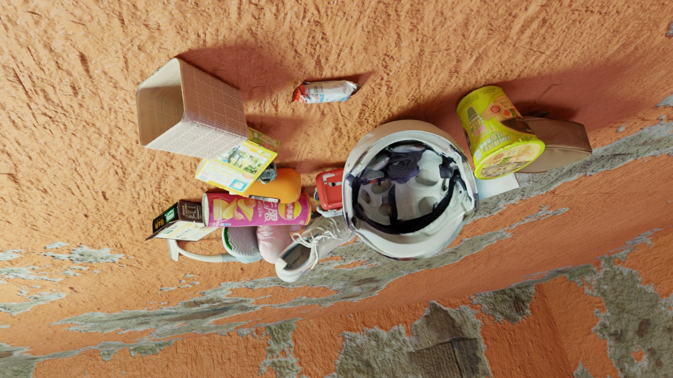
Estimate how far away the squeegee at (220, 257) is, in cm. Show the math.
Opposite edges: (167, 243), (261, 259)
True span ≈ 23.1 cm
Apparent span = √((261 - 167)² + (259 - 243)²) = 95 px
Focal length ≈ 480 px
Distance from the camera = focal length · true span / apparent span = 480 · 23.1 / 95 = 116.7 cm
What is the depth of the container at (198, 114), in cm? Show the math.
Opposite edges: (136, 110), (244, 110)
True span ≈ 13.9 cm
Apparent span = 244 - 136 = 108 px
Distance from the camera = focal length · true span / apparent span = 480 · 13.9 / 108 = 61.8 cm
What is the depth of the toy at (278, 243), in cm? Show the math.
Opposite edges: (256, 228), (302, 228)
True span ≈ 10.3 cm
Apparent span = 302 - 256 = 46 px
Distance from the camera = focal length · true span / apparent span = 480 · 10.3 / 46 = 107.5 cm
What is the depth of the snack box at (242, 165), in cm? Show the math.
Opposite edges: (213, 185), (265, 134)
True span ≈ 11.6 cm
Apparent span = √((265 - 213)² + (185 - 134)²) = 73 px
Distance from the camera = focal length · true span / apparent span = 480 · 11.6 / 73 = 76.3 cm
